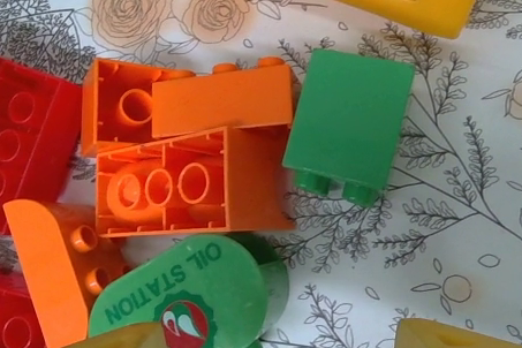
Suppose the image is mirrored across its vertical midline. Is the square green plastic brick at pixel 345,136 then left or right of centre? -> Left.
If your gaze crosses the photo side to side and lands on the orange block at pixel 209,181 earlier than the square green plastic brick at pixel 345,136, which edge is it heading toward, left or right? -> Right.
